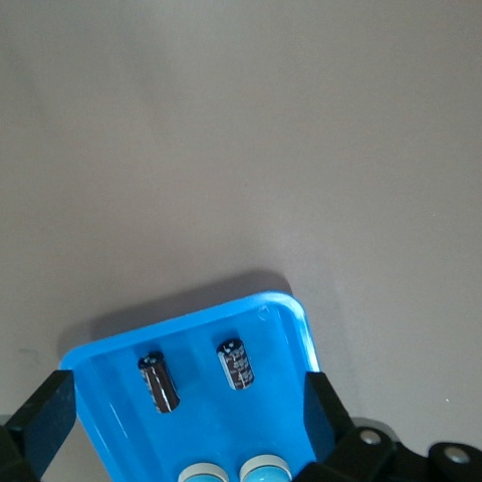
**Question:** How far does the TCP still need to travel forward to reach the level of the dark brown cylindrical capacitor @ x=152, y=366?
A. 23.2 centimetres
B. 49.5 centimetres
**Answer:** A

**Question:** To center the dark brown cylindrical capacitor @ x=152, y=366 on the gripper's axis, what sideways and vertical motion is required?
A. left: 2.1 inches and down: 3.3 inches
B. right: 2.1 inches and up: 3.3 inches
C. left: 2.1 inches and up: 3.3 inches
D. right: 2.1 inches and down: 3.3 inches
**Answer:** A

